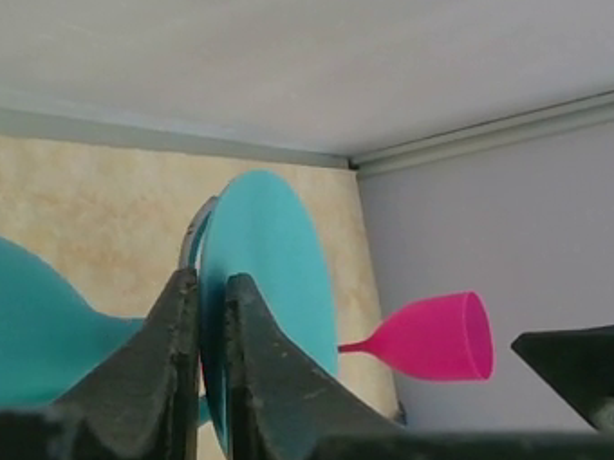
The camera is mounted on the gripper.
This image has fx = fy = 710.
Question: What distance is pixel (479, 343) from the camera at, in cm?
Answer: 71.2 centimetres

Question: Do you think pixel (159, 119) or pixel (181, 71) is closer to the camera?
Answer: pixel (181, 71)

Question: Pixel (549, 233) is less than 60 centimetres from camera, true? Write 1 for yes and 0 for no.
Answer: 0

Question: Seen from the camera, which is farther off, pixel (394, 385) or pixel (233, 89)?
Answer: pixel (394, 385)

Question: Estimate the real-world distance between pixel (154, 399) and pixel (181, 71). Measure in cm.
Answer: 42.3 centimetres

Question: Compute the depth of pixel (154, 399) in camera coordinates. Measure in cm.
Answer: 8.0 centimetres

